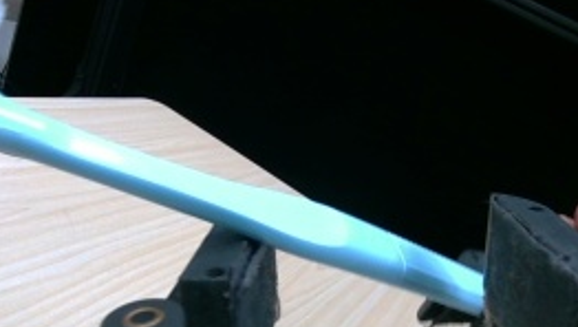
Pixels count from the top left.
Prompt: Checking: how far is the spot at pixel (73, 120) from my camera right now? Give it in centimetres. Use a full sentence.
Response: The spot at pixel (73, 120) has a depth from the camera of 52.7 centimetres.

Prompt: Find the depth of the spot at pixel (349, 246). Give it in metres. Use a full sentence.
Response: The estimated depth of the spot at pixel (349, 246) from the camera is 0.090 metres.

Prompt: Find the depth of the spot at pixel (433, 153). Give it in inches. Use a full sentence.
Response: The range from the camera to the spot at pixel (433, 153) is 38.6 inches.

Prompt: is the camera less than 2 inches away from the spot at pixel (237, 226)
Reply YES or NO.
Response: NO.

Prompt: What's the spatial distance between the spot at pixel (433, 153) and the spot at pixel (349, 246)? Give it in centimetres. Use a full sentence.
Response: The real-world distance between the spot at pixel (433, 153) and the spot at pixel (349, 246) is approximately 93.9 centimetres.

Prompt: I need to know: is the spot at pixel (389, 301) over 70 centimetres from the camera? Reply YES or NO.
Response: NO.

